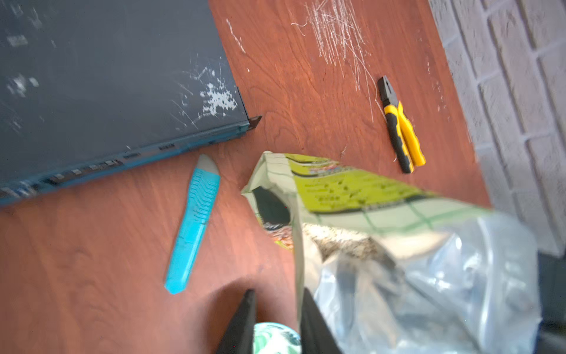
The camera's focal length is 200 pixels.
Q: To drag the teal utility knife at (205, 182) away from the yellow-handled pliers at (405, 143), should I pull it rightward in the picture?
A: No
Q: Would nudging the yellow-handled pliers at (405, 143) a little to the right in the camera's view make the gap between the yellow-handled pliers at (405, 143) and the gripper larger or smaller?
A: Larger
